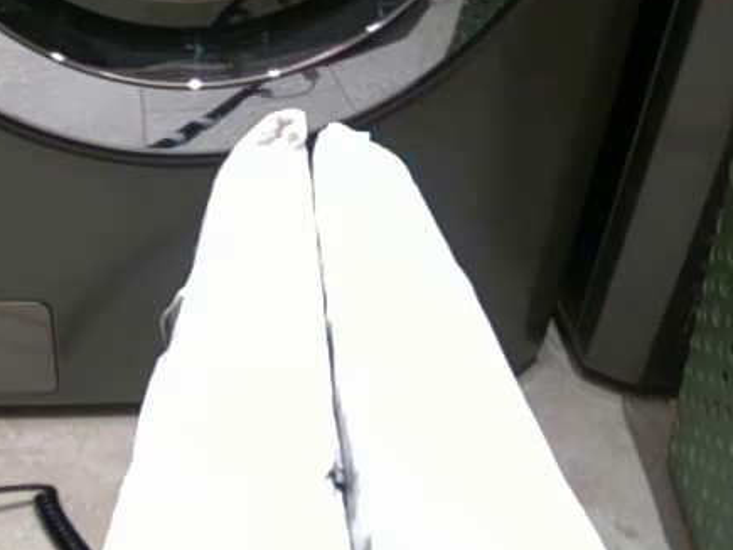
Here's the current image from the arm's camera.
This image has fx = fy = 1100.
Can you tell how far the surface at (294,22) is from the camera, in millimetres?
773 mm

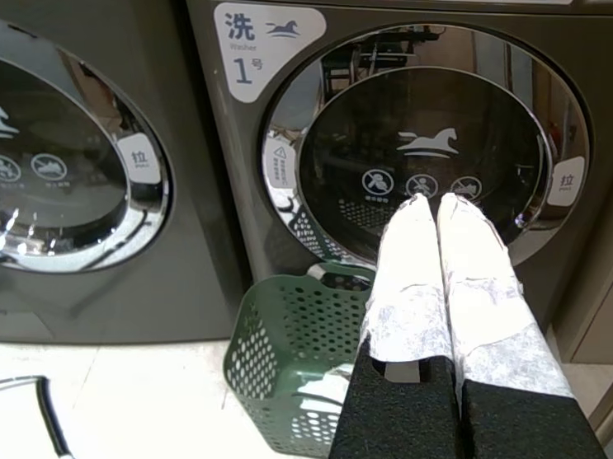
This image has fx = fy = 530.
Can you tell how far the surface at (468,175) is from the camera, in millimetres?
854 mm

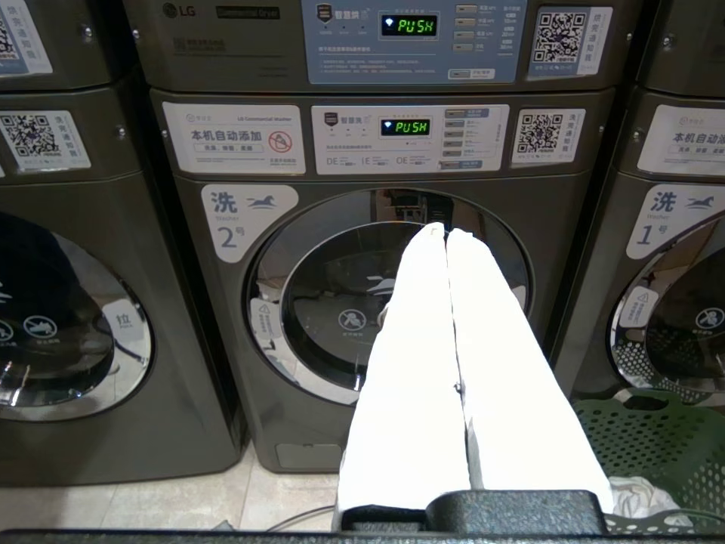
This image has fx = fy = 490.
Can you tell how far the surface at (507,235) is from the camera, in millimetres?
841 mm

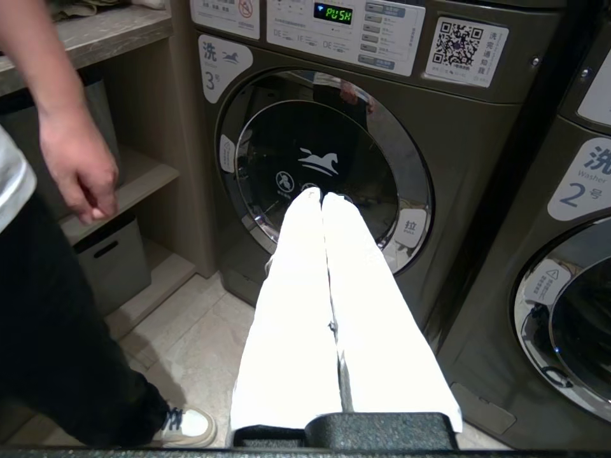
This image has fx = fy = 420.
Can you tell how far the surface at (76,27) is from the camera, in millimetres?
786 mm

